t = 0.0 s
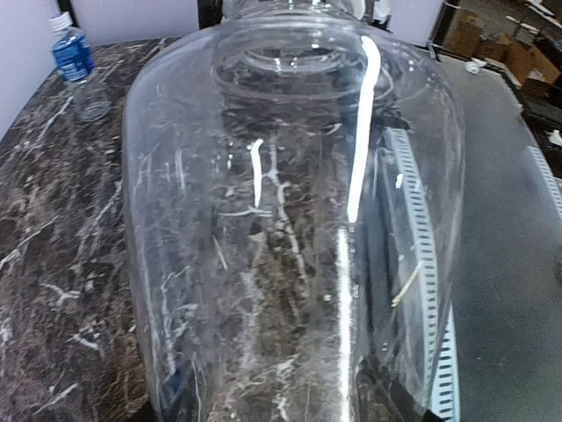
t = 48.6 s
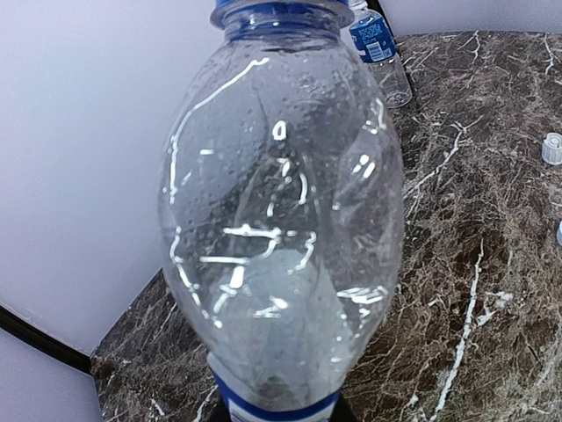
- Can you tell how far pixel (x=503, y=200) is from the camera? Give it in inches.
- Around 10.6 inches.
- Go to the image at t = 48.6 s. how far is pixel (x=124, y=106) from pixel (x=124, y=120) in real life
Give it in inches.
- Around 0.9 inches.
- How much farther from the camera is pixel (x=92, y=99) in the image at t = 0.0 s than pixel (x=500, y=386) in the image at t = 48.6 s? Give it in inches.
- 10.8 inches.
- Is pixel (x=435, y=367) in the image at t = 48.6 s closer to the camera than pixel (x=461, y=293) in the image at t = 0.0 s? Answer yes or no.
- Yes.
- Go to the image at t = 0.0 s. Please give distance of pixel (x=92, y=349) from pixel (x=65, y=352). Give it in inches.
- Around 1.6 inches.
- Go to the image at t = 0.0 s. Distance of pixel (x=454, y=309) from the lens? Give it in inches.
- Around 12.7 inches.
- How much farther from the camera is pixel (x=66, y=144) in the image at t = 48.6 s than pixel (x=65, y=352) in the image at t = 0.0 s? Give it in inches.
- 6.1 inches.
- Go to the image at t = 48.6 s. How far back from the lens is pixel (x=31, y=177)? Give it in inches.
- Around 15.9 inches.
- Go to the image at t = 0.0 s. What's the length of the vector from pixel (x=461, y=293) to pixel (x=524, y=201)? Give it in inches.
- Around 10.2 inches.
